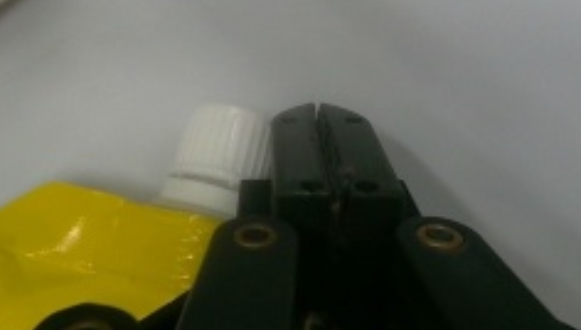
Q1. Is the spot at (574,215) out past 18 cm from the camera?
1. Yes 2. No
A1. 2. No

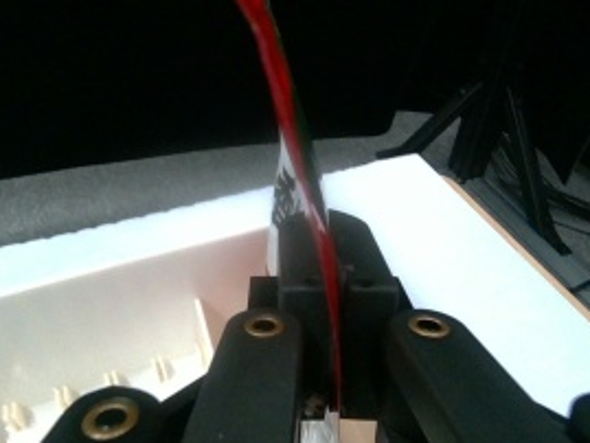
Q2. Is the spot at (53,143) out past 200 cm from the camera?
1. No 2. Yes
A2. 1. No

